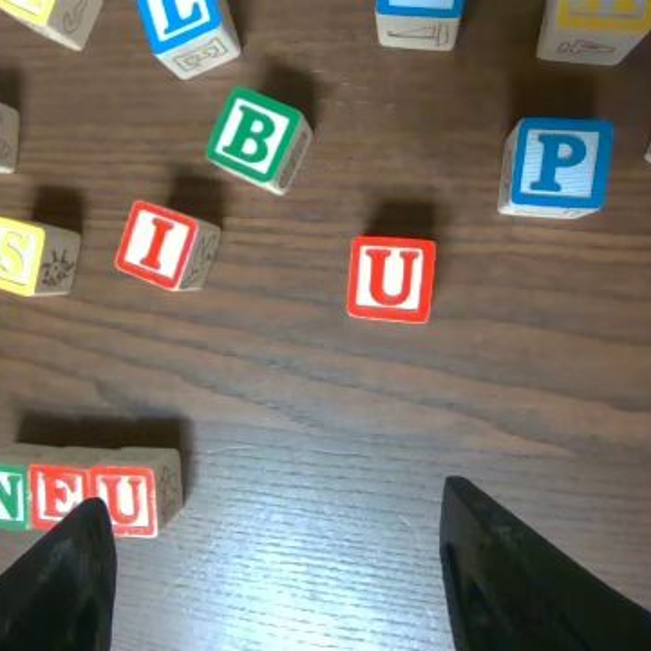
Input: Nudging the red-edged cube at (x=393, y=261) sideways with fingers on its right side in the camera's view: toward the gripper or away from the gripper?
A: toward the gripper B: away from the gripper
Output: A: toward the gripper
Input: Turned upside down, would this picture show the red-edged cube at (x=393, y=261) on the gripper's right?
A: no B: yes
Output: A: no
